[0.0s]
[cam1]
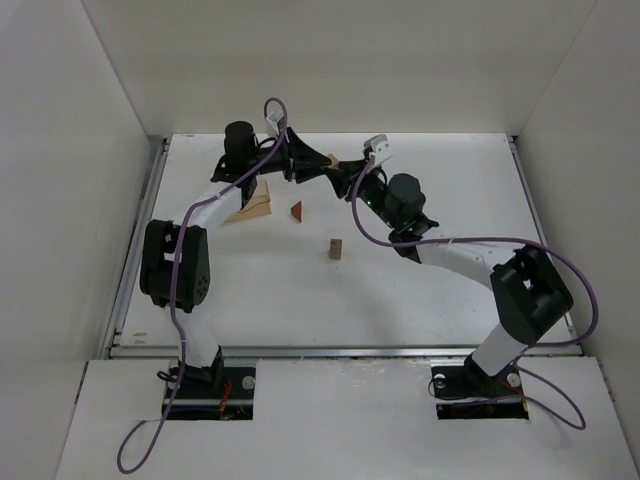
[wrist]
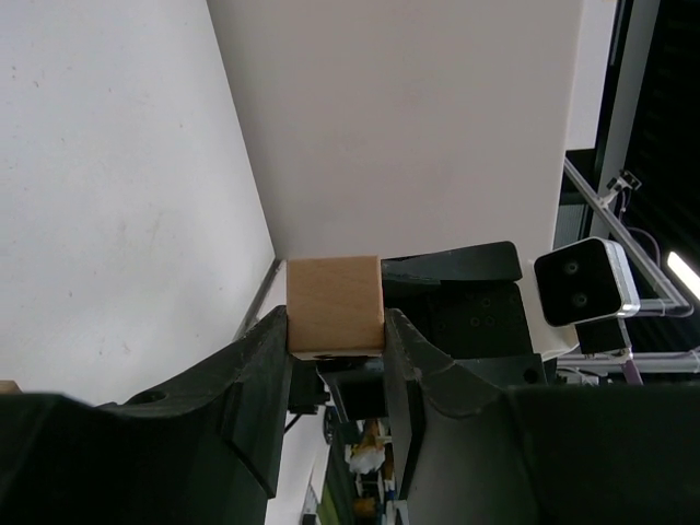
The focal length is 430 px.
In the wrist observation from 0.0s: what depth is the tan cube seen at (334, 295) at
132 millimetres
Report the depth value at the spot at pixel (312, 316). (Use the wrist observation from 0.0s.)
130 millimetres
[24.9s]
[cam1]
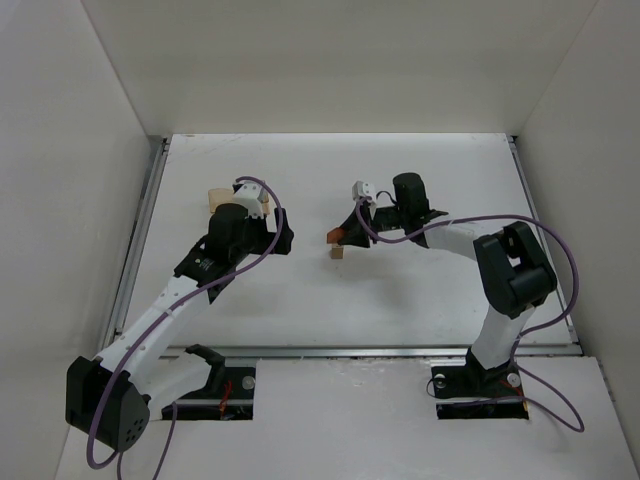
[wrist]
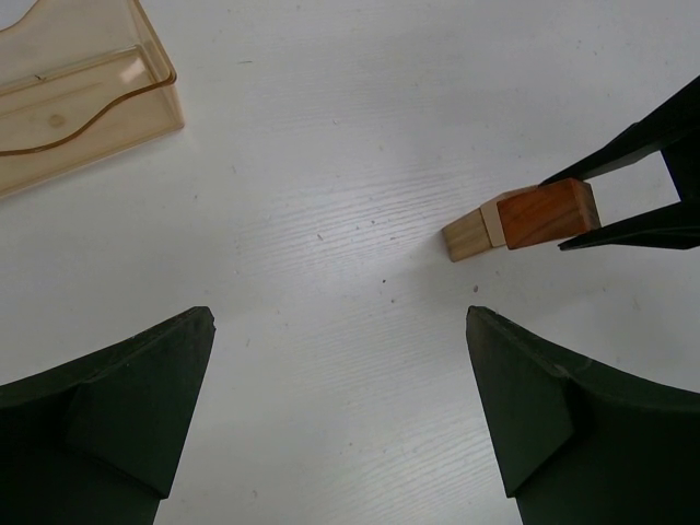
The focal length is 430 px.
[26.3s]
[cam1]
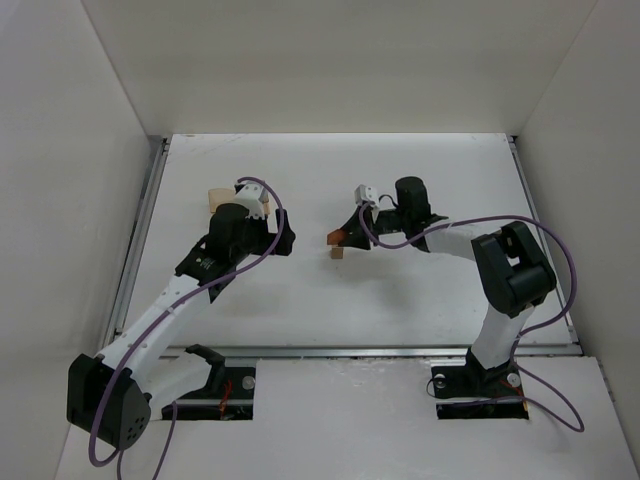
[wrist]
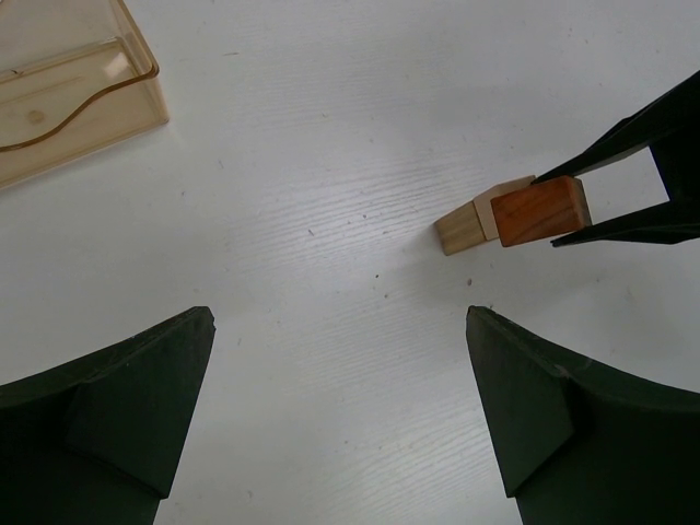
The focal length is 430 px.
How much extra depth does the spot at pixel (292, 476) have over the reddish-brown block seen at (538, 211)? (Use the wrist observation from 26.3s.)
52 millimetres
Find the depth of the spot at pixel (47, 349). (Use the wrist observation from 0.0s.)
335 millimetres
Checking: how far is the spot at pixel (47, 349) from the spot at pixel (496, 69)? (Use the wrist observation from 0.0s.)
690 millimetres
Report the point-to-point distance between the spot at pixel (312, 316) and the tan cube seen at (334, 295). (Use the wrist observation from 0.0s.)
9 millimetres
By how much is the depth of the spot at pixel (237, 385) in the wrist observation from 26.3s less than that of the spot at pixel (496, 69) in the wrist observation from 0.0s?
383 millimetres
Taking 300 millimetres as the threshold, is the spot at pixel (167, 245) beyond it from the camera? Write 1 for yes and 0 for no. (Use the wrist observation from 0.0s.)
1
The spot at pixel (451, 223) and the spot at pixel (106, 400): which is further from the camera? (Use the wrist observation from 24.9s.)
The spot at pixel (451, 223)
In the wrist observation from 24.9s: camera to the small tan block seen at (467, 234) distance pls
309 millimetres
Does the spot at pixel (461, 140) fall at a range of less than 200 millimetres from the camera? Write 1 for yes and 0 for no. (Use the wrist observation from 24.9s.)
0
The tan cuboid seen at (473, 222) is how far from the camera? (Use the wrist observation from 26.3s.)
286 millimetres
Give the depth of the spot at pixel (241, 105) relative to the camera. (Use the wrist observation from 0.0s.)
716 millimetres
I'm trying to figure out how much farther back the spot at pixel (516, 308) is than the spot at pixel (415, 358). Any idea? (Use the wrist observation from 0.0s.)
130 millimetres
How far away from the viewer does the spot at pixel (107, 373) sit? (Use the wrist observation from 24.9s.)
89 millimetres
